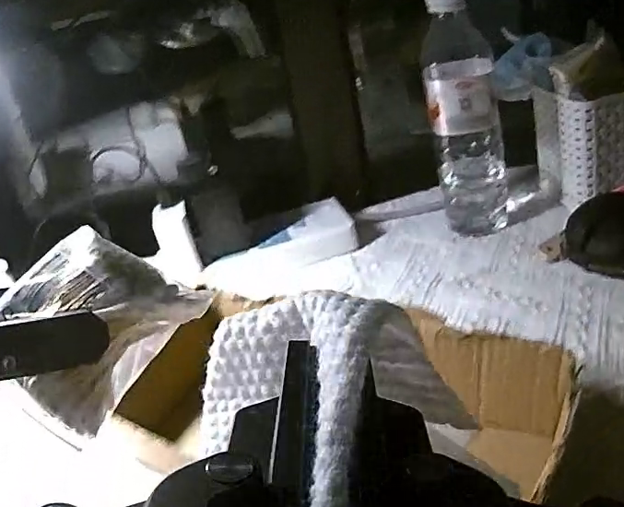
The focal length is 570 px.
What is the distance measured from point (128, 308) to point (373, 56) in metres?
0.465

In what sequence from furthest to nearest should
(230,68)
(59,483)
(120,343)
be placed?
(230,68), (59,483), (120,343)

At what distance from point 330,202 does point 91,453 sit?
33.5cm

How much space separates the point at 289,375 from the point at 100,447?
1.036 ft

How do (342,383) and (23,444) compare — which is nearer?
(342,383)

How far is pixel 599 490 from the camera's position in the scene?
0.259 m

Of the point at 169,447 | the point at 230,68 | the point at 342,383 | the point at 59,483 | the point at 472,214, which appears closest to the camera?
the point at 342,383

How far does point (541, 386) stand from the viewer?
28.7 centimetres

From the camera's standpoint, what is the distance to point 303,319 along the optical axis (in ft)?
0.435

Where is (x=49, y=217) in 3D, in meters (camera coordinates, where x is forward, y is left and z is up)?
(0.583, 0.293, 0.036)

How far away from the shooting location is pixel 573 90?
0.450 metres

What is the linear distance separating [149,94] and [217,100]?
0.074 metres

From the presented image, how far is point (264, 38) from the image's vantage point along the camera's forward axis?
56.9 cm

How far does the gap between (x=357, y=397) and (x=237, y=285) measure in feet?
1.377

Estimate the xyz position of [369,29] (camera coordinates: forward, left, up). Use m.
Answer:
(0.563, -0.060, 0.235)

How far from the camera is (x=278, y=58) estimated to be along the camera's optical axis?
0.580 meters

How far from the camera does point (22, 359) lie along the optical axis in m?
0.161

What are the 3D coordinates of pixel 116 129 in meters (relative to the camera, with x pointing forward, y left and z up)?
(0.584, 0.215, 0.133)

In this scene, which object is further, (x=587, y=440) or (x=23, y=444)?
(x=23, y=444)

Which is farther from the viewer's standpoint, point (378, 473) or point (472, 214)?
point (472, 214)

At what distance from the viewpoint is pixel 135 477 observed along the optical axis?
33.8 cm

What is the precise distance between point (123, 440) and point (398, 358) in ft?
0.840

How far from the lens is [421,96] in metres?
0.601
